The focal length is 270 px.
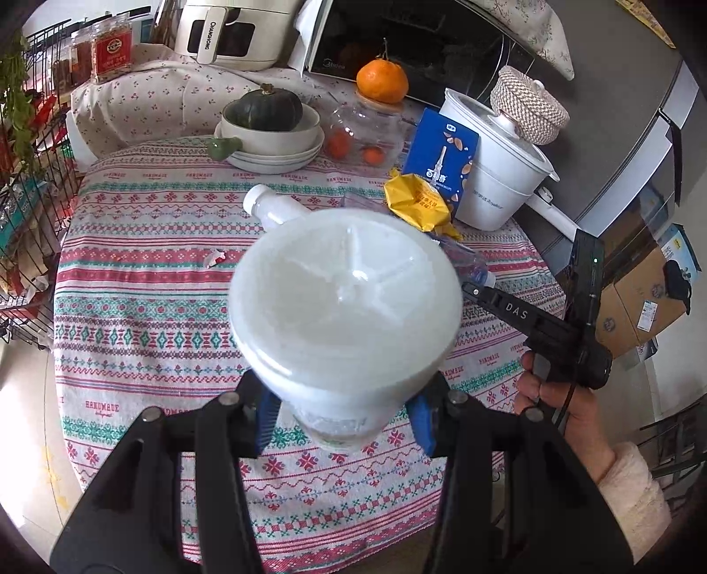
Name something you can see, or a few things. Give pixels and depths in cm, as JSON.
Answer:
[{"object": "white plastic bottle", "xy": [345, 303], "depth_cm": 7.8}]

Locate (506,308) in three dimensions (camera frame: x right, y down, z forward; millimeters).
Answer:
(121, 23, 173)

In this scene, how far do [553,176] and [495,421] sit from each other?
1.424ft

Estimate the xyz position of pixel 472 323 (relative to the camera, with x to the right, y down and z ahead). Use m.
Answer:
(0.174, 0.061, 0.330)

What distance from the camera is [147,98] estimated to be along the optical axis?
318 millimetres

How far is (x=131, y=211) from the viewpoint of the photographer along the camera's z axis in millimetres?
261

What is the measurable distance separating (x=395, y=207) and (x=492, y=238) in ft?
0.90

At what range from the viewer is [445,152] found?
319 mm

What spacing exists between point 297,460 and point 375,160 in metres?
0.46

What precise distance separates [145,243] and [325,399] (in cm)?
29.6

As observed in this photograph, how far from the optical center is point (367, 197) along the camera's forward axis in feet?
1.32

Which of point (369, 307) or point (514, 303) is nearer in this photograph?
point (369, 307)

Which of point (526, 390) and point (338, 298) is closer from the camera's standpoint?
point (338, 298)

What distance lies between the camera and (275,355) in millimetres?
62

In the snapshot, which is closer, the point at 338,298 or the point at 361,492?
the point at 338,298

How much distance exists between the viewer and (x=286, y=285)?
0.260 ft

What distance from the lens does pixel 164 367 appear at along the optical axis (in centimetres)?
19.2

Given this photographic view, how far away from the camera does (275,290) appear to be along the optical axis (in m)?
0.08
